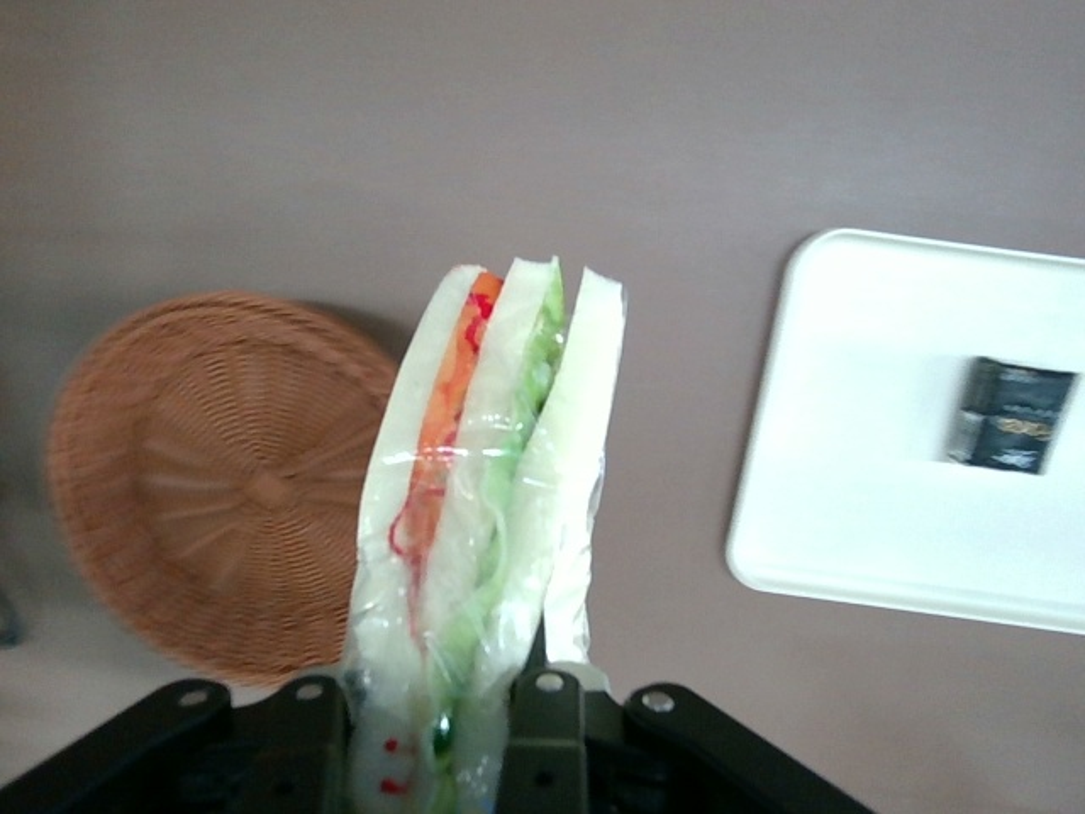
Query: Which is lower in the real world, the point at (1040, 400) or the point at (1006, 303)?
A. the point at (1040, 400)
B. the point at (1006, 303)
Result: B
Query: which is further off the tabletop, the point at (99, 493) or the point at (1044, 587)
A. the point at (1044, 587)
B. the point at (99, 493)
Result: B
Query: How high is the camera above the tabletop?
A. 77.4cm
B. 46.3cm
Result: B
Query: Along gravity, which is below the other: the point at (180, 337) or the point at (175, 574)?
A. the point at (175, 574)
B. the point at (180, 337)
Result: A
